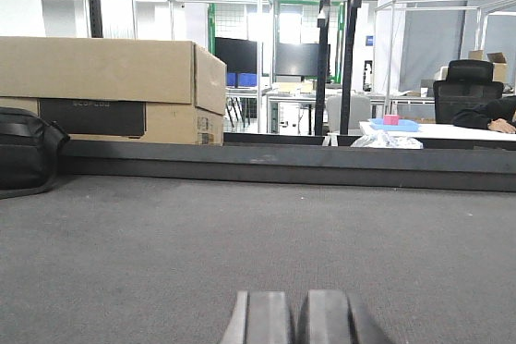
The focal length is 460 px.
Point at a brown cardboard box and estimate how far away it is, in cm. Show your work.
Location: (114, 90)
Edges: (110, 138), (113, 38)
Apparent size = sqrt((113 - 110)^2 + (138 - 38)^2) = 100 px
Actual size: about 20.6 cm
Depth = focal length * actual size / apparent size = 460 * 20.6 / 100 = 94.8 cm
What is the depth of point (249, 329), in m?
0.10
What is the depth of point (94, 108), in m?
0.98
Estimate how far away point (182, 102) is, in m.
0.96
